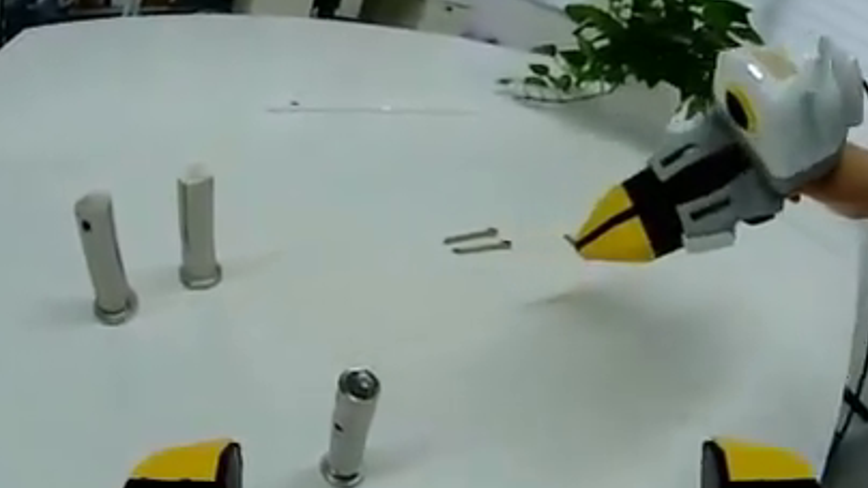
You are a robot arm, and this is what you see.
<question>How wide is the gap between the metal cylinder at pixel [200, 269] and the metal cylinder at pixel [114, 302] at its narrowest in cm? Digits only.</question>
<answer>3</answer>
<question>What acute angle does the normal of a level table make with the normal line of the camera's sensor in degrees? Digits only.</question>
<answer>57</answer>
